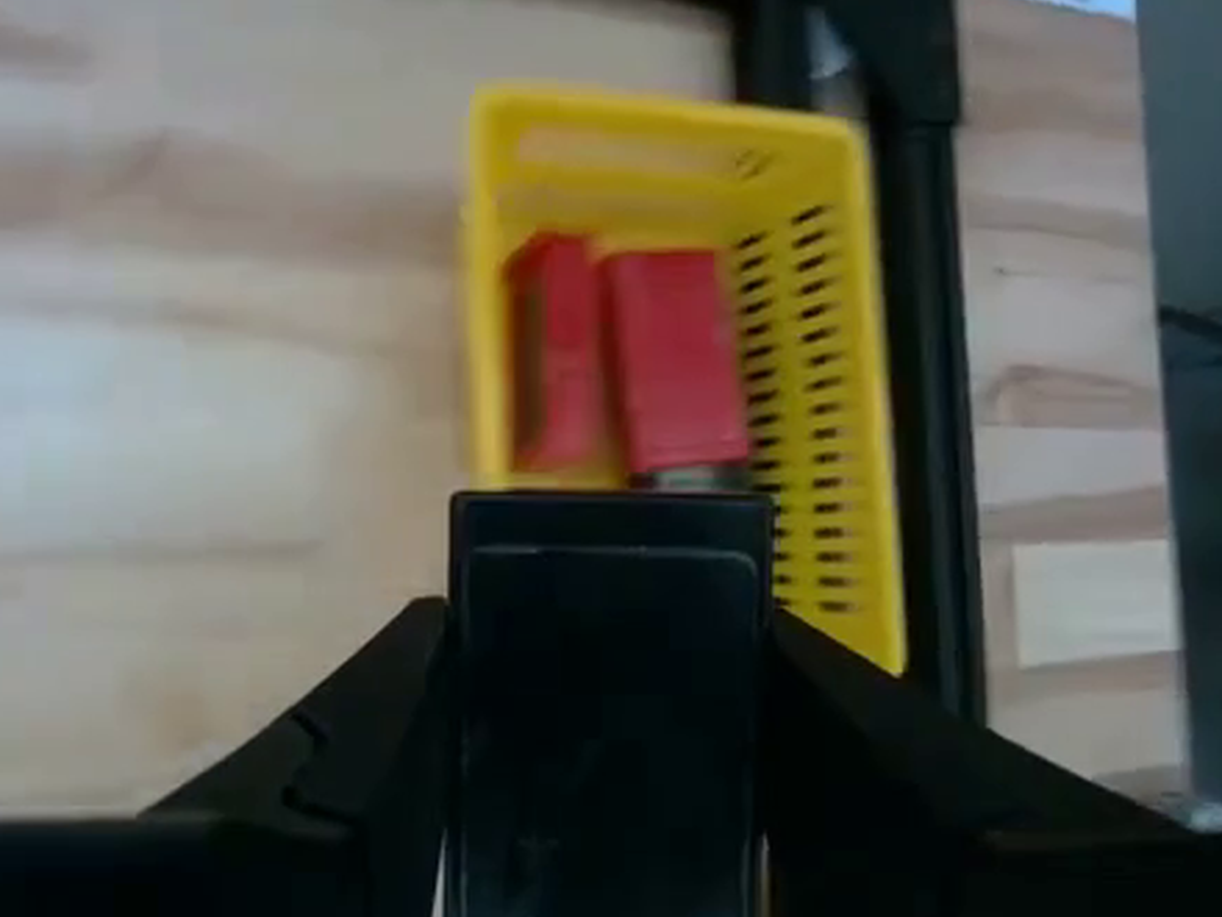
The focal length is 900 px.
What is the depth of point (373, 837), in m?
0.062
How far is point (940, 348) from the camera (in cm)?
30.0
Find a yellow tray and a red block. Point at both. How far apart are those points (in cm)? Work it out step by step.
Yellow tray: pixel (645, 173), depth ≈ 25.1 cm
Red block: pixel (684, 409), depth ≈ 24.8 cm
Difference in the image plane ≈ 6.7 cm
Depth difference = 25.1 - 24.8 = 0.3 cm
Straight-line distance = √(difference in the image plane² + depth difference²) = √(6.7² + 0.3²) = 6.7 cm
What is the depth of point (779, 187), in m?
0.263
